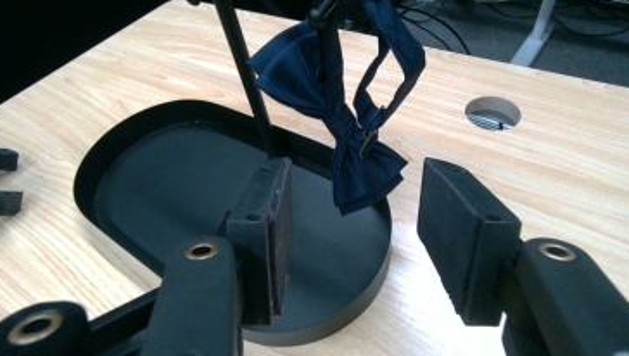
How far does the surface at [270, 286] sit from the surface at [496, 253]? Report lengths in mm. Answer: 45
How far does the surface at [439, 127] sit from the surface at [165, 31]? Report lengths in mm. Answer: 431
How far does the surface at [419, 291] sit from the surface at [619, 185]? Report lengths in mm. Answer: 182
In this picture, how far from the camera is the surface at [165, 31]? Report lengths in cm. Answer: 55.8
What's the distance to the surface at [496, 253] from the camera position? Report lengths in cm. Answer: 7.2
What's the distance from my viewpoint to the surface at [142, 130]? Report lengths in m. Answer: 0.394
